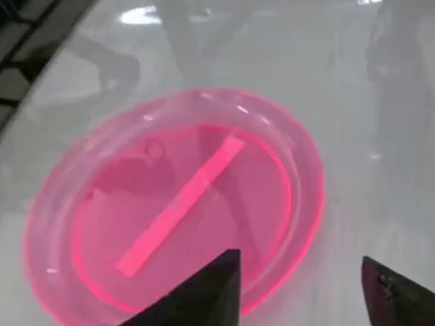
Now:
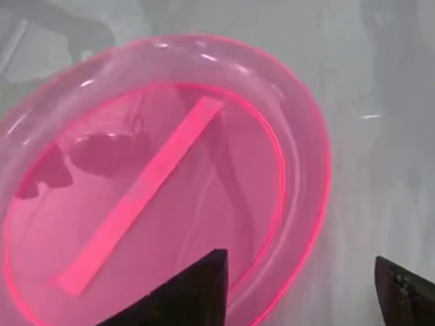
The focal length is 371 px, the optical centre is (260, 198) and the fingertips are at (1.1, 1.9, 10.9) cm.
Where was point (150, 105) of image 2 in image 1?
[189, 140]
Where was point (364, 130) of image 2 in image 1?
[362, 169]
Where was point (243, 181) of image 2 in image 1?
[261, 201]
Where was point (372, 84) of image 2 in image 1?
[374, 134]
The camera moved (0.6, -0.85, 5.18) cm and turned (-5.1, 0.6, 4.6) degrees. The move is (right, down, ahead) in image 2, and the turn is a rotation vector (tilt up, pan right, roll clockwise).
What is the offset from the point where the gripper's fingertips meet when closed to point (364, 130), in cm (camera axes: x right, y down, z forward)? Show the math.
Match in image 1: (362, 169)
Lens distortion: small
Without the rotation = (362, 169) rotated by (5.1, -0.6, -4.6) degrees = (355, 128)
Shift in x = 355 - 364 = -9 px, too small to triangulate
Estimated depth ≈ 15.0 cm
Right of the camera = (x - centre x) * depth / focal length = (364 - 260) * 15.0 / 371 = 4.2 cm
Down from the camera = (y - centre y) * depth / focal length = (130 - 198) * 15.0 / 371 = -2.7 cm
From the fingertips = (right, down, depth) - fingertips = (4.2, -2.7, 15.0) - (1.1, 1.9, 10.9) = (3.1, -4.6, 4.1) cm
If I closed now, would that point be between the fingertips? no
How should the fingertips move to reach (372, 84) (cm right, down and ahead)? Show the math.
Match in image 1: (374, 134)
Lens distortion: small
Without the rotation = (374, 134) rotated by (5.1, -0.6, -4.6) degrees = (365, 91)
Shift in x = 365 - 372 = -7 px, too small to triangulate
Estimated depth ≈ 16.0 cm
Right of the camera = (x - centre x) * depth / focal length = (372 - 260) * 16.0 / 371 = 4.8 cm
Down from the camera = (y - centre y) * depth / focal length = (84 - 198) * 16.0 / 371 = -4.9 cm
From the fingertips = (right, down, depth) - fingertips = (4.8, -4.9, 16.0) - (1.1, 1.9, 10.9) = (3.7, -6.8, 5.1) cm
If I closed now, would that point be between the fingertips? no
